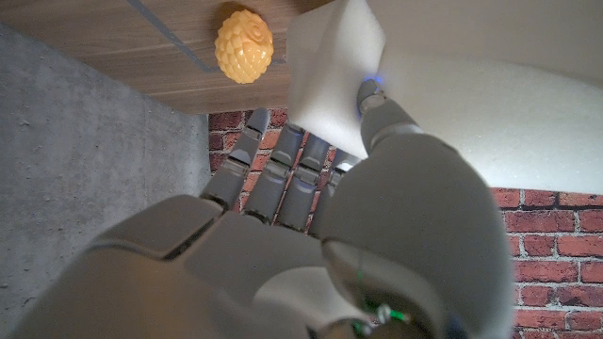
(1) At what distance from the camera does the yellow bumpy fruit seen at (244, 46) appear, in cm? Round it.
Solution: about 30 cm
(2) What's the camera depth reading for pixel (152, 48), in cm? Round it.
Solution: about 39 cm
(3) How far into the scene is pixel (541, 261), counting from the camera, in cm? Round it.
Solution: about 63 cm
